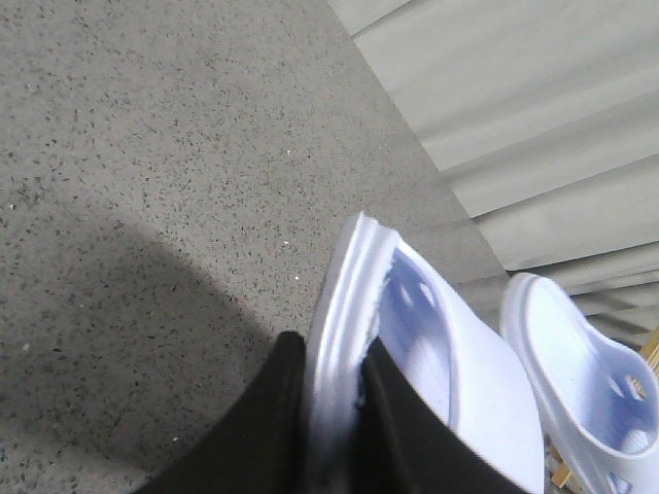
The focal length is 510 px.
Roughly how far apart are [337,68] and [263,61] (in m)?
0.14

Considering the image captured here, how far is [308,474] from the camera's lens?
0.09 m

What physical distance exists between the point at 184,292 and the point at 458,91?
0.50m

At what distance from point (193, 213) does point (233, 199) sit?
0.130 ft

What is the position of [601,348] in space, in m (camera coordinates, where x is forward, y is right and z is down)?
(0.324, 0.172, 0.077)

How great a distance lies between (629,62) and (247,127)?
475 mm

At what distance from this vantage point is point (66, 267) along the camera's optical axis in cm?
22.9

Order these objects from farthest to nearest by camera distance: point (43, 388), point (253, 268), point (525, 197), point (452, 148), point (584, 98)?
point (525, 197)
point (452, 148)
point (584, 98)
point (253, 268)
point (43, 388)

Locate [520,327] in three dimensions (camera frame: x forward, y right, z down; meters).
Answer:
(0.271, 0.101, 0.054)

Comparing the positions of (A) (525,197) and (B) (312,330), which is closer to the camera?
(B) (312,330)

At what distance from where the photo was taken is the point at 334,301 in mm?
104

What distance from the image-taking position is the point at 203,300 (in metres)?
0.29

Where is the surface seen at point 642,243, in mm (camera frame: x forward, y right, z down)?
(872, 531, 29)

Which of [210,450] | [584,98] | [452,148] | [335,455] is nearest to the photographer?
[210,450]

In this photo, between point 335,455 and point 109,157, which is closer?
point 335,455

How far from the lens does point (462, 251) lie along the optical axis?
2.437ft

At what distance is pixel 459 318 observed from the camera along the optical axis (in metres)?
0.14

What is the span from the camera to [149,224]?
0.27 meters

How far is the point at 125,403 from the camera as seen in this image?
23.6 centimetres

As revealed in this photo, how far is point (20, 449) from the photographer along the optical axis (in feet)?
0.64

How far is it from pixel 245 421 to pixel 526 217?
0.84 metres

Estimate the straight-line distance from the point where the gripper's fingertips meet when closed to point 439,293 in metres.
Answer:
0.04

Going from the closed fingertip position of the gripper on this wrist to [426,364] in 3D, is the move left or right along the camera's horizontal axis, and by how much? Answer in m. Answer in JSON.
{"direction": "right", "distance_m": 0.029}

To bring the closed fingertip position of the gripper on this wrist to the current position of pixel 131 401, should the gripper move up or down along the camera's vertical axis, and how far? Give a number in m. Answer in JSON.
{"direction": "down", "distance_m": 0.049}

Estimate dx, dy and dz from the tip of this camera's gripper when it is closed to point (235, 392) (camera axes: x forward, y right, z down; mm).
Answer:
(180, -55, 63)

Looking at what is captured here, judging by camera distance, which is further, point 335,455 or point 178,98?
point 178,98

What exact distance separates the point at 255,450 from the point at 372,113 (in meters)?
0.54
